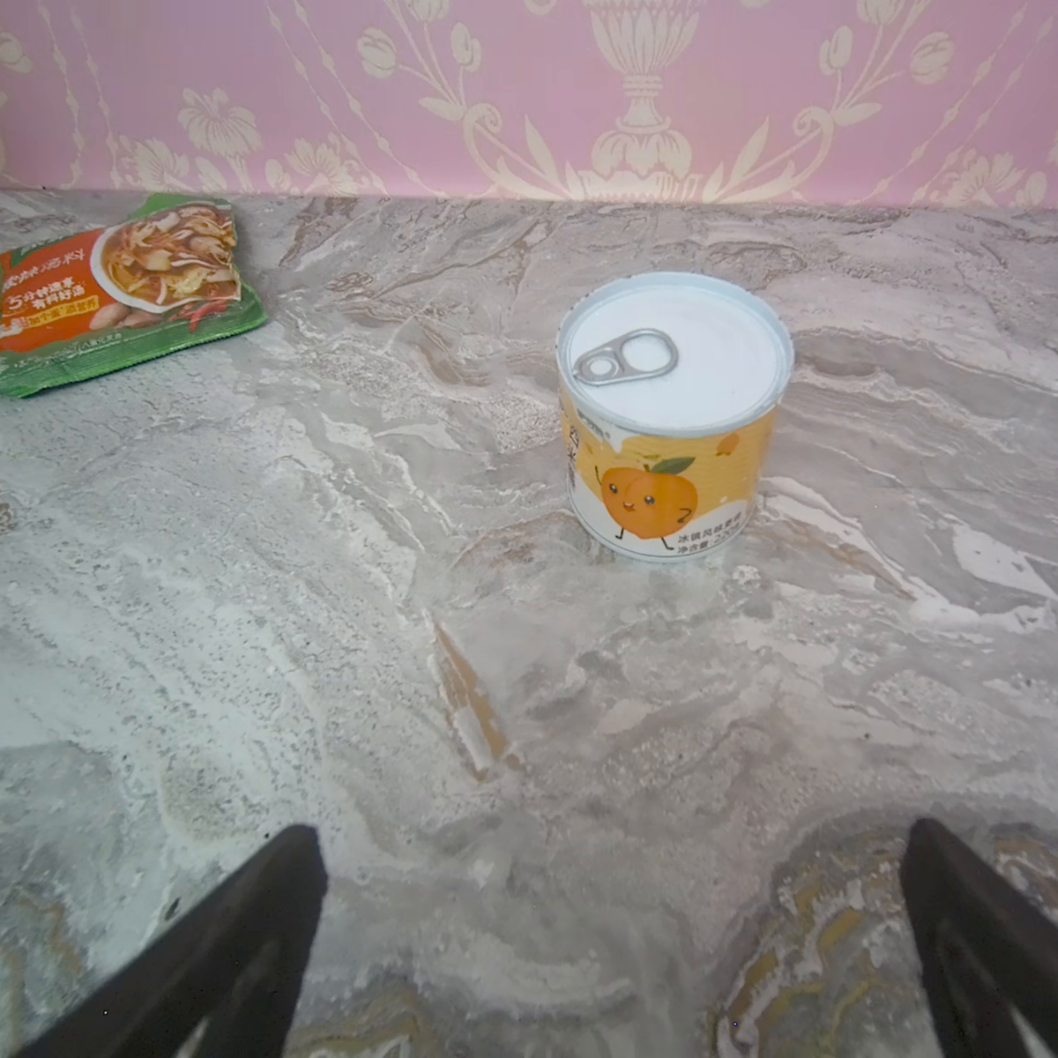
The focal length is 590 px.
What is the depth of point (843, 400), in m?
0.263
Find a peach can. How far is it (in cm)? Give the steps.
Pixel: (669, 429)
Edge pixels: (561, 388), (768, 445)
Size in pixels = sqrt((768 - 561)**2 + (445 - 388)**2) = 215 px
True size ~ 6.6 cm
Distance = focal length * true size / size in pixels = 590 * 6.6 / 215 = 18.1 cm
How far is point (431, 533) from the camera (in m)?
0.223
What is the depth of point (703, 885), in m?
0.156
